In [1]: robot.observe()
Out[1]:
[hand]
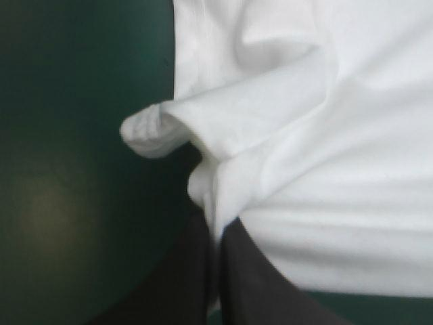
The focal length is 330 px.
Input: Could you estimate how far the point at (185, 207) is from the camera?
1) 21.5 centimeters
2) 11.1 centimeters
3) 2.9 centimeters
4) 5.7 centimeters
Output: 1
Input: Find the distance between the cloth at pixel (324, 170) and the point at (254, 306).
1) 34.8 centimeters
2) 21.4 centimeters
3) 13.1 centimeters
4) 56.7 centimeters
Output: 3
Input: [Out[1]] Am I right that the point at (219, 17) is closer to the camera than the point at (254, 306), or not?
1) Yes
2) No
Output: 2
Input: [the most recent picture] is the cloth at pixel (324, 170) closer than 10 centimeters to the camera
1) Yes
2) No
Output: 2
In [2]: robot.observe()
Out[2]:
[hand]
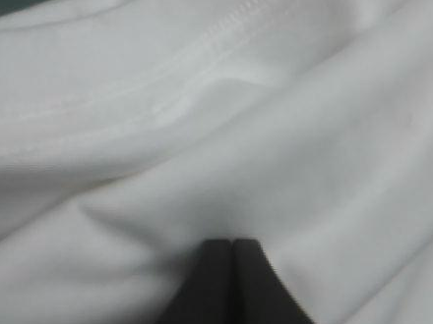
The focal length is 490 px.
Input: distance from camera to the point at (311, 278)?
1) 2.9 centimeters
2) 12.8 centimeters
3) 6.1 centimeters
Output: 2
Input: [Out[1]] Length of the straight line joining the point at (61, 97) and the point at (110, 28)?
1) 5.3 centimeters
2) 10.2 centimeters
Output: 1
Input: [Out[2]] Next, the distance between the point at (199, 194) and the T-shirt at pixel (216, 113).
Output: 2.1 centimeters
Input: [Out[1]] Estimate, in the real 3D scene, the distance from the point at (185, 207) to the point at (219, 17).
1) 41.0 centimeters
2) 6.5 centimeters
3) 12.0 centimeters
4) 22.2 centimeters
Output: 3
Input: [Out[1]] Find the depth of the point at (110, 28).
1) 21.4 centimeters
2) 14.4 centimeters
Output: 1
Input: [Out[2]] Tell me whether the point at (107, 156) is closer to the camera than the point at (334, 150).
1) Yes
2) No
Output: 1
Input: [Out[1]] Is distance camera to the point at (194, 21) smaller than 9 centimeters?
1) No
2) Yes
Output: 1
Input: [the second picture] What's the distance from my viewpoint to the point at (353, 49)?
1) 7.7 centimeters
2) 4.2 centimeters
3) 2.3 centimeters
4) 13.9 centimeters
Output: 4
